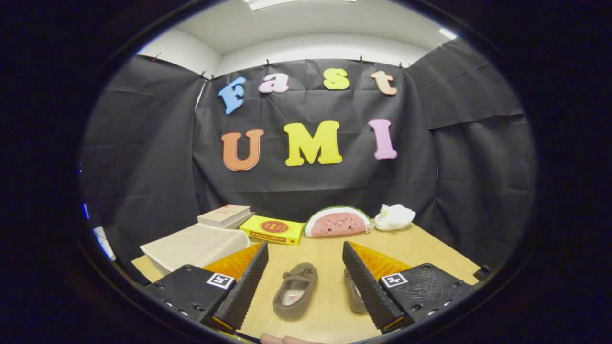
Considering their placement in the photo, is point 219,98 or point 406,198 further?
point 219,98

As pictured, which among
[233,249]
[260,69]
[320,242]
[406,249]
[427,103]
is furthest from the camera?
[260,69]

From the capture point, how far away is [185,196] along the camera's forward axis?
861 mm

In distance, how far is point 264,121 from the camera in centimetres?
100.6

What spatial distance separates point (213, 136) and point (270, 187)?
677mm

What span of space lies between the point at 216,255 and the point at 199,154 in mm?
1085

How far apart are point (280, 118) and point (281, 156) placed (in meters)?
0.31

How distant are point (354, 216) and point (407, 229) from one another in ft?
0.96

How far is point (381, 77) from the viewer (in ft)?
3.12

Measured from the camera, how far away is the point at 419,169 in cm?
91.0

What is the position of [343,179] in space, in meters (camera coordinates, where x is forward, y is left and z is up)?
(0.931, -0.202, -0.038)

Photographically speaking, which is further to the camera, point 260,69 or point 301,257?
point 260,69

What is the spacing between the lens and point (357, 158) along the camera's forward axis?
934 millimetres

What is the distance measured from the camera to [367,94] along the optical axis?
0.95 meters

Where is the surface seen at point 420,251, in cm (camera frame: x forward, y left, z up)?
(36.7, -39.1, -31.1)

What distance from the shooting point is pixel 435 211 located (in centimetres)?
87.3

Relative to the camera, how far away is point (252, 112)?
1013 mm
